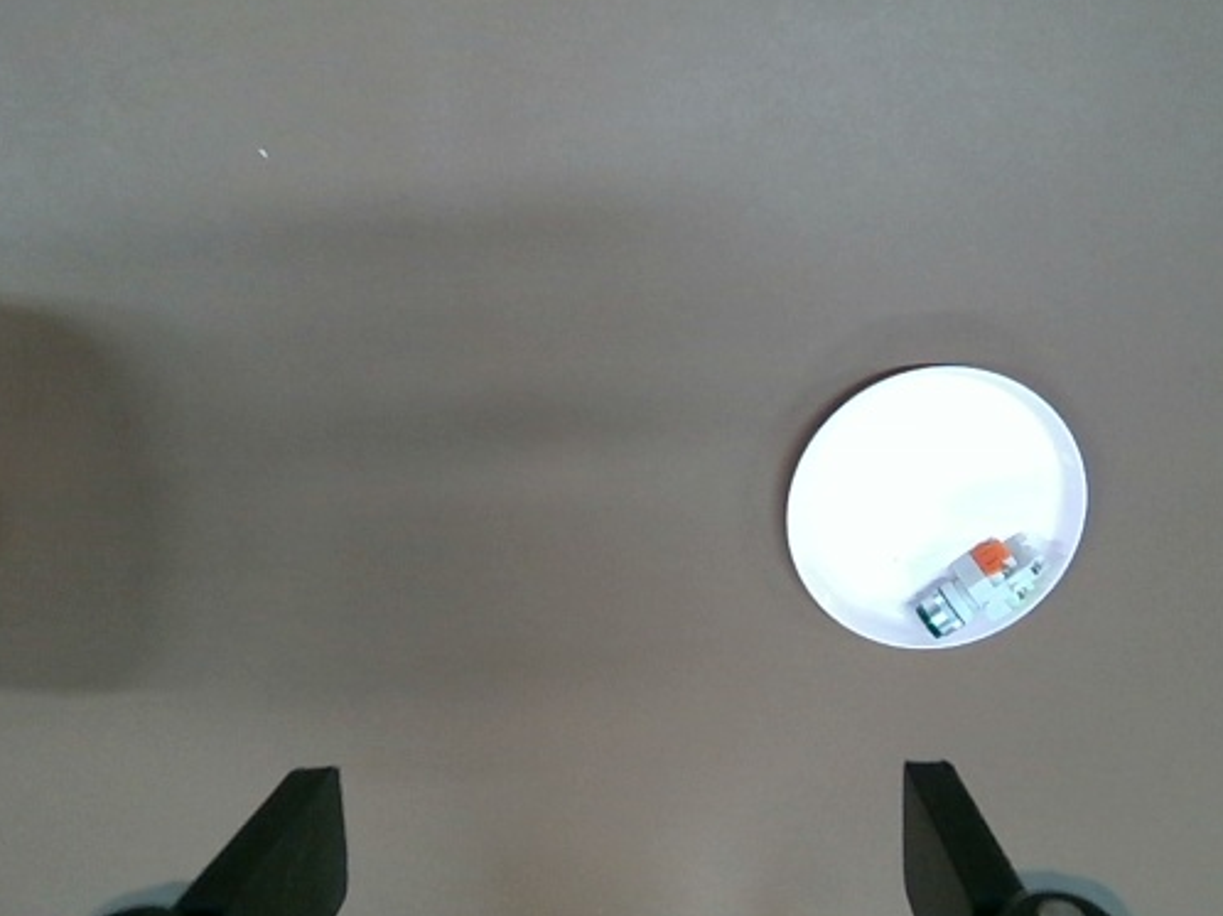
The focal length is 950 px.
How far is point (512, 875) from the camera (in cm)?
67.4
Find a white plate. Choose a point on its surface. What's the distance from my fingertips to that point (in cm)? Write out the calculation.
Where the fingertips would meet: at (623, 781), depth: about 16.4 cm
White plate: at (944, 458), depth: about 58.6 cm
Ahead = object depth - fingertip depth = 58.6 - 16.4 = 42.2 cm
Right of the fingertips: about 17.0 cm
Down from the fingertips: about -4.6 cm
Straight-line distance = sqrt(ahead^2 + right^2 + down^2) = sqrt(42.2^2 + 17.0^2 + (-4.6)^2) = 45.7 cm
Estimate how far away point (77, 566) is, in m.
0.597
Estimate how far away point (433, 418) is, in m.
0.576
